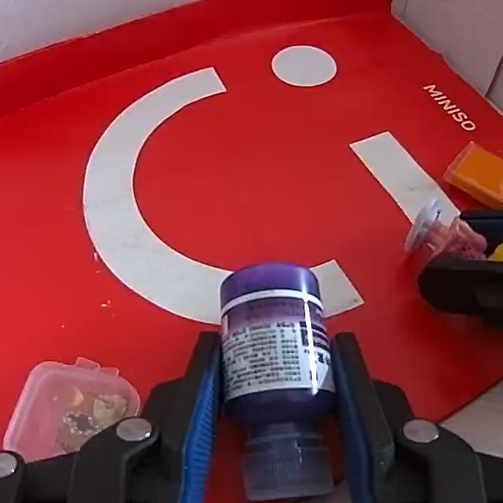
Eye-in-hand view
I'm curious how wide the purple bottle is. Roughly 1.0 inches.
